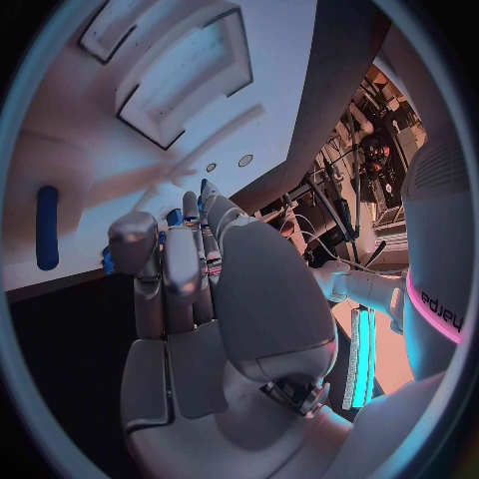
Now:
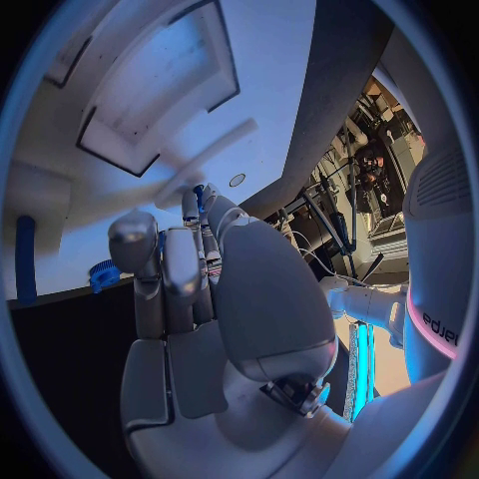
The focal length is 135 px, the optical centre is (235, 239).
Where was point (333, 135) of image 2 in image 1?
[336, 120]
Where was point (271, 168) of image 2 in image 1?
[277, 151]
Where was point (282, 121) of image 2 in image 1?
[287, 106]
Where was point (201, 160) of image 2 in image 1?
[215, 140]
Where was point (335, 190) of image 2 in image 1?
[340, 177]
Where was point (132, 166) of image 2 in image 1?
[160, 140]
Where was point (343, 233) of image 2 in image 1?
[347, 219]
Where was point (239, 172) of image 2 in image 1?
[248, 152]
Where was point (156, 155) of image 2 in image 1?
[181, 131]
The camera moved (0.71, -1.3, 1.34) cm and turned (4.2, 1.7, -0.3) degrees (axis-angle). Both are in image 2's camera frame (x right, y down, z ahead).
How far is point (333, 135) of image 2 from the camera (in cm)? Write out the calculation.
Same point in image 1: (336, 120)
Lens distortion: too large to triangulate
Depth ≈ 18.8 cm
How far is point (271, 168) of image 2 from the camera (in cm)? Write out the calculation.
Same point in image 1: (277, 151)
Lens distortion: too large to triangulate
Depth ≈ 19.4 cm
